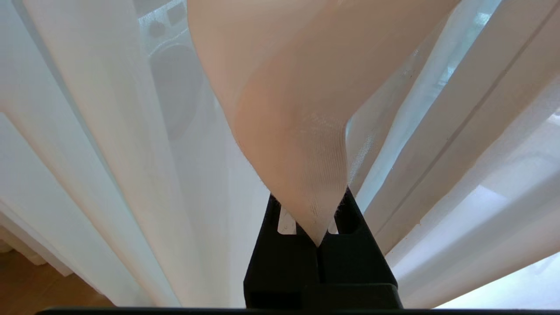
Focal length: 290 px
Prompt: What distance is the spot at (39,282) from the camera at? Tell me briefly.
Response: About 114.0 cm from the camera.

